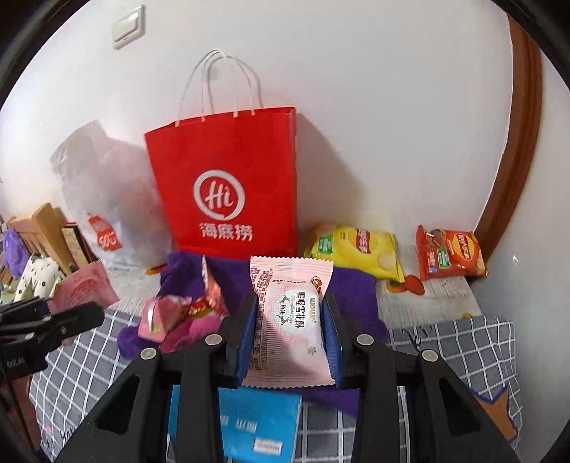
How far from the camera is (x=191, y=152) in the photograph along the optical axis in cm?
27.3

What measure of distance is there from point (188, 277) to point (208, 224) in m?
0.11

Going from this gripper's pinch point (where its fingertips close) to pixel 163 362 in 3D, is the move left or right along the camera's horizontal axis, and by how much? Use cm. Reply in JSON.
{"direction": "left", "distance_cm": 5.0}

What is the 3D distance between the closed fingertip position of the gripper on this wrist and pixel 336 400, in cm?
16.7

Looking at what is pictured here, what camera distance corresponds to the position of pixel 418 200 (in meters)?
0.40

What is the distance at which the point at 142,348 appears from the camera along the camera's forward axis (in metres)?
0.23

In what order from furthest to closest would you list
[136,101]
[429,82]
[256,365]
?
[136,101]
[429,82]
[256,365]

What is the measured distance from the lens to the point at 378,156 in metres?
0.35

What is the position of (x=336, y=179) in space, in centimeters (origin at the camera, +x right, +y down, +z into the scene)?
(8.6, -11.8, 39.1)

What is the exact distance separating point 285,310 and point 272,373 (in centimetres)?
3.4

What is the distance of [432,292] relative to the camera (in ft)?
1.15

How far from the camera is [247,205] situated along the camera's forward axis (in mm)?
319

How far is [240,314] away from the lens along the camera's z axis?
9.7 cm

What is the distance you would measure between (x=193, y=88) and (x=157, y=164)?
0.15 metres

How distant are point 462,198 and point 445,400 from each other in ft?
1.61

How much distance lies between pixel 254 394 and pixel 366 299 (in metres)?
0.21

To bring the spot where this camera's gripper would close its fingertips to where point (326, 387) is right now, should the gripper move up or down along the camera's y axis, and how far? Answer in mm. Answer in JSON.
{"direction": "down", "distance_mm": 129}

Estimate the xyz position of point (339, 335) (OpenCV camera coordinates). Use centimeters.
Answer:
(2.0, 3.8, 8.2)

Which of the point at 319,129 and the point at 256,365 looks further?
the point at 319,129

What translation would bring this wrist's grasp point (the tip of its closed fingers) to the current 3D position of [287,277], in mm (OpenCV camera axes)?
(-2, -16, -4)

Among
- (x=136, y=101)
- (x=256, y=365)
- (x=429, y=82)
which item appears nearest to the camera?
(x=256, y=365)

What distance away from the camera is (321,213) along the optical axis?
439 millimetres

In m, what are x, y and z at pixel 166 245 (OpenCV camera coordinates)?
(-0.252, 0.007, 0.400)

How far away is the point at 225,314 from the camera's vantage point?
30.9 cm

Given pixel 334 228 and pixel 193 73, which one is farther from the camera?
pixel 334 228

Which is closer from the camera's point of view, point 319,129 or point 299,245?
point 319,129

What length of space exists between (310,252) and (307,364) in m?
0.29
